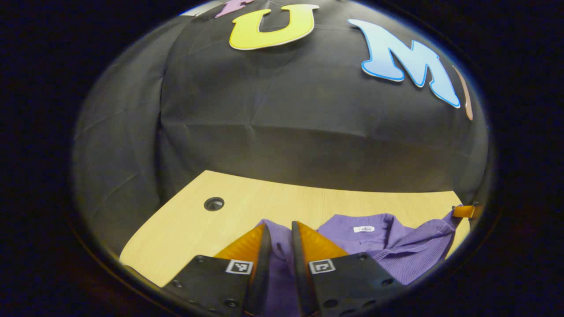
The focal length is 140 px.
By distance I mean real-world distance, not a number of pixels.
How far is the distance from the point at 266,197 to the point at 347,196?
0.23m

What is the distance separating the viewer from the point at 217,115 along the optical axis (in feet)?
1.33

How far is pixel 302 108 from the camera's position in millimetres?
325

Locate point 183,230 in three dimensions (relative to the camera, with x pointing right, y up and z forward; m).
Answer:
(-0.219, -0.175, 0.223)

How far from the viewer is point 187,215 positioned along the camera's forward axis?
269 mm

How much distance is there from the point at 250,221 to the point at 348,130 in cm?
33.4

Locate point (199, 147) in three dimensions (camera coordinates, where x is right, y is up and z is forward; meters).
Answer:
(-0.331, 0.066, 0.497)

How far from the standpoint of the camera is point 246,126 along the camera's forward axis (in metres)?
0.39

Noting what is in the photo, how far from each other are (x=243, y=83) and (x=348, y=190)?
0.48 m

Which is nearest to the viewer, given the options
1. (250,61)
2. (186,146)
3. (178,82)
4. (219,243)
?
(219,243)

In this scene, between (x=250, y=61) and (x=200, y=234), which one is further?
(x=250, y=61)

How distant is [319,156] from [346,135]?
3.82 inches

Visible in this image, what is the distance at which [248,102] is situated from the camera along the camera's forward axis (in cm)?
35.9

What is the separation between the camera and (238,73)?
32.2 centimetres

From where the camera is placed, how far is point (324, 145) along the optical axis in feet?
1.15

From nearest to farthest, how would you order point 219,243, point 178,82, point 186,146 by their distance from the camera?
point 219,243, point 178,82, point 186,146

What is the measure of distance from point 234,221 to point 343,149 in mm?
330

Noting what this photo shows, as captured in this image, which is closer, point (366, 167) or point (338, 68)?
point (338, 68)

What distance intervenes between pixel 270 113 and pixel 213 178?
0.29 metres

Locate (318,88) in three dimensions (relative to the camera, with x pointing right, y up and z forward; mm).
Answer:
(90, 203, 289)

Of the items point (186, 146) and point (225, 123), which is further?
point (186, 146)

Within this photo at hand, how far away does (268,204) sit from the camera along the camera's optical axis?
0.33 metres

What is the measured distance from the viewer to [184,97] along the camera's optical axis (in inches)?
16.01
